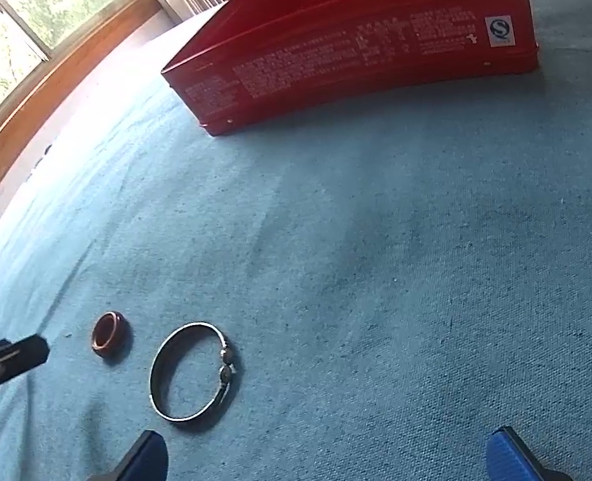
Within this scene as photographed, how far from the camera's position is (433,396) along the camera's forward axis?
118mm

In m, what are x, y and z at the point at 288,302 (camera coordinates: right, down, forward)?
(-0.003, 0.026, 0.169)

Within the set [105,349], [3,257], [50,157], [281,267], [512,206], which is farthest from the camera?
[50,157]

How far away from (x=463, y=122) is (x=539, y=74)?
6.7 centimetres

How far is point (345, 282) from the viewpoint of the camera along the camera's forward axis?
0.530 feet

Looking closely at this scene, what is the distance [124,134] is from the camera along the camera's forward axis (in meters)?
0.432

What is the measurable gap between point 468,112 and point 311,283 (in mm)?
124

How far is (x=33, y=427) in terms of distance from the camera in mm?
213

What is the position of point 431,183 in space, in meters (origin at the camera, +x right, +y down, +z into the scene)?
(0.060, -0.027, 0.172)

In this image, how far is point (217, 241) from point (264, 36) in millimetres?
128

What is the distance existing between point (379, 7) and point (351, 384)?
0.631 ft

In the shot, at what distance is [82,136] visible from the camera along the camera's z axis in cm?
57.1

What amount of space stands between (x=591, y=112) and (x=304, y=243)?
16.4 centimetres

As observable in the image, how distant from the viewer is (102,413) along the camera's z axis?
0.608 feet

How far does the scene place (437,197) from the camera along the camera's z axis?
0.165 metres

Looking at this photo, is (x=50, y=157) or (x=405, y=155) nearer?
(x=405, y=155)

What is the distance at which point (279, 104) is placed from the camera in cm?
26.4

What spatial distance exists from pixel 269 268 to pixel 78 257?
20.6 centimetres

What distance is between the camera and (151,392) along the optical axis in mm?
171

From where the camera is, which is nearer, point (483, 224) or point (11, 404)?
point (483, 224)

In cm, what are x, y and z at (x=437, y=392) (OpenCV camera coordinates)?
(4.7, 4.9, 11.8)

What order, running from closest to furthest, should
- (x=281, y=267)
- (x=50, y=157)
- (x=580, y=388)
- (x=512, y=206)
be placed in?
(x=580, y=388) < (x=512, y=206) < (x=281, y=267) < (x=50, y=157)

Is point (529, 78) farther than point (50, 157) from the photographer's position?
No
